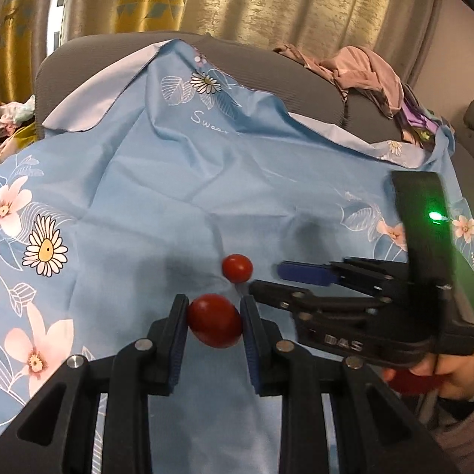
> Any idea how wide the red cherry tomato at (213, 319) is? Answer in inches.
I'd put it at 1.0in.
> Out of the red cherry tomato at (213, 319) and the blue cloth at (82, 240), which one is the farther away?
The blue cloth is further.
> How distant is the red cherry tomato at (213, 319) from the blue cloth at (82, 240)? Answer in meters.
Approximately 0.142m.
